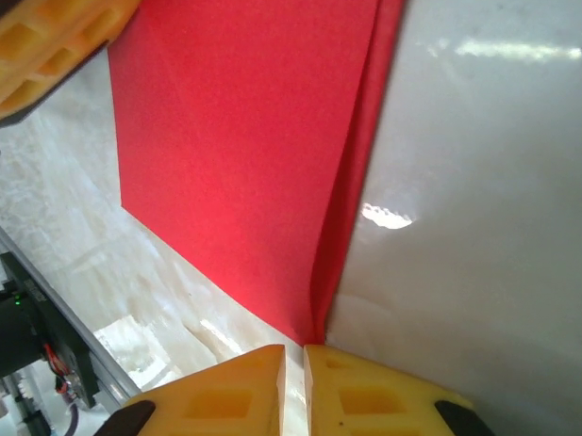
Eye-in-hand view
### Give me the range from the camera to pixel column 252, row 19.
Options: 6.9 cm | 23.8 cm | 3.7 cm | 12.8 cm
6.9 cm

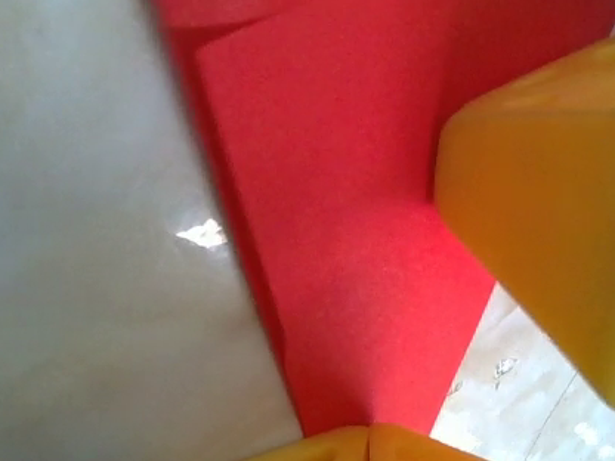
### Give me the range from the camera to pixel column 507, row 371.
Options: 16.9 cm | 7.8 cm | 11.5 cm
11.5 cm

